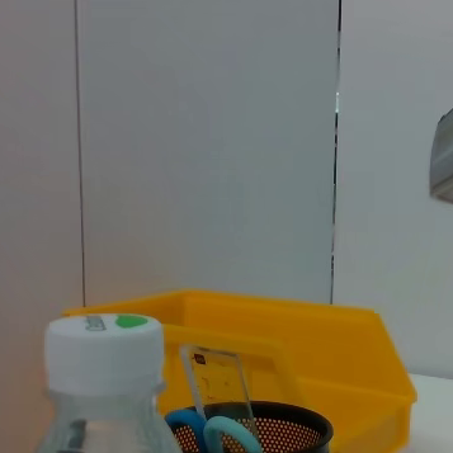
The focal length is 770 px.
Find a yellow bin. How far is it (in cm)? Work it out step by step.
Pixel: (322, 357)
Edge pixels: (147, 298), (407, 435)
Size in pixels = sqrt((407 - 147)**2 + (435 - 298)**2) = 294 px
Physical size ~ 23.0 cm
Depth = focal length * physical size / size in pixels = 770 * 23.0 / 294 = 60.2 cm
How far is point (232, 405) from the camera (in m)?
0.33
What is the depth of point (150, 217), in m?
0.62
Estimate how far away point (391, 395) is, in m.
0.57
